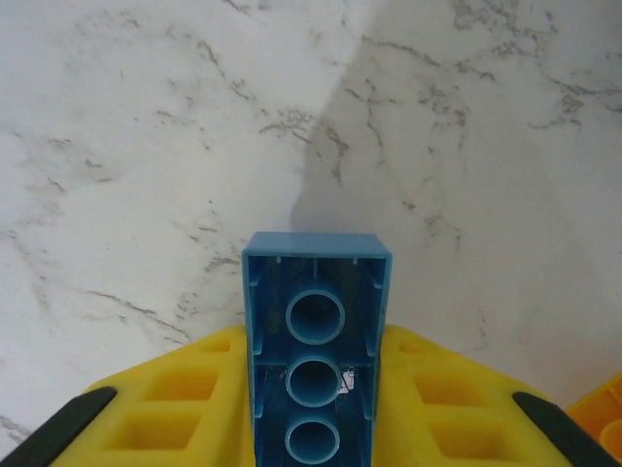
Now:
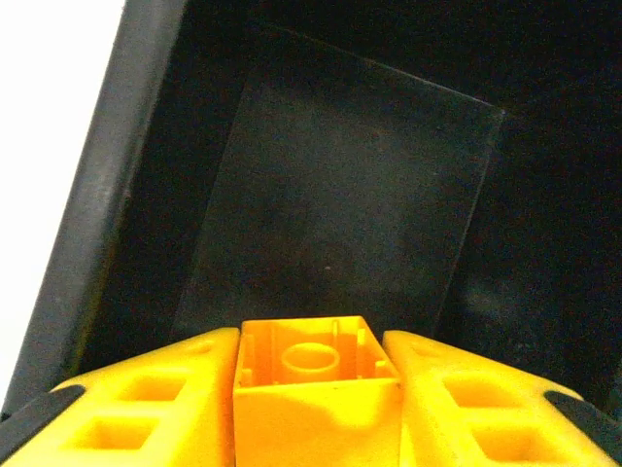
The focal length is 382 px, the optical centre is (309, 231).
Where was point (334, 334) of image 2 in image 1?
moved
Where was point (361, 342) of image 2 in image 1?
moved
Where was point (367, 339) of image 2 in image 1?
moved
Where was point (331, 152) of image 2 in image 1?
out of view
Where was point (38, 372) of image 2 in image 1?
moved
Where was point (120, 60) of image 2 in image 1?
moved
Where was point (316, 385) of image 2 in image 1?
moved
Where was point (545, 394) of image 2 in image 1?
on the gripper
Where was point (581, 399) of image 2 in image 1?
on the gripper
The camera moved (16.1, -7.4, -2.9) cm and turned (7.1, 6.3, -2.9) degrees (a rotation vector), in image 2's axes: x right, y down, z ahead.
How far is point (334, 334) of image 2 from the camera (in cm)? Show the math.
In image 1: it moved, so can't triangulate
Depth ~ 9.4 cm
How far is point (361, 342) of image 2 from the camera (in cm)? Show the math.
In image 1: it moved, so can't triangulate
Depth ~ 9.2 cm
